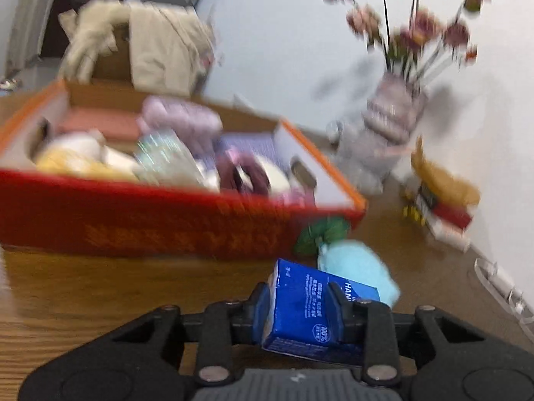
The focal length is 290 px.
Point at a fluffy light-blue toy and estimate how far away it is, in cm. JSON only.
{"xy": [350, 260], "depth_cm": 25.1}
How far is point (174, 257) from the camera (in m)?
0.21
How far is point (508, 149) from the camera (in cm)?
50.8
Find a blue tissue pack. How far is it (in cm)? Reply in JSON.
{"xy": [303, 322], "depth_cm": 12.6}
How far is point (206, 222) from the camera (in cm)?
19.8
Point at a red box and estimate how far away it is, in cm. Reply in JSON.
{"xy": [122, 229], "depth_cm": 16.9}
